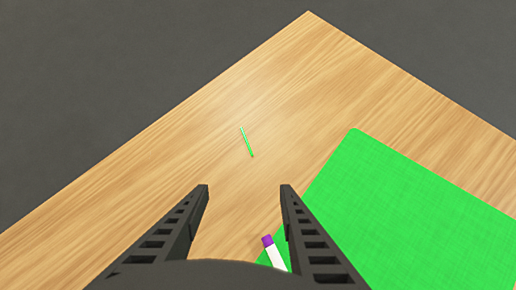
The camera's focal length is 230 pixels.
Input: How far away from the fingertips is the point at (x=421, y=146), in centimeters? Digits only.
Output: 25.9
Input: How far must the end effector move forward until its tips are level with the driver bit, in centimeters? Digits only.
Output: 16.4
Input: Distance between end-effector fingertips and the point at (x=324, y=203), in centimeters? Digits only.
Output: 15.7
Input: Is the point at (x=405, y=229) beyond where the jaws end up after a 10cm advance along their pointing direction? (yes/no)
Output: No
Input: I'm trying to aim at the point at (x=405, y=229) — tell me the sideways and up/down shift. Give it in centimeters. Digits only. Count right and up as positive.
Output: +16.8, -9.6
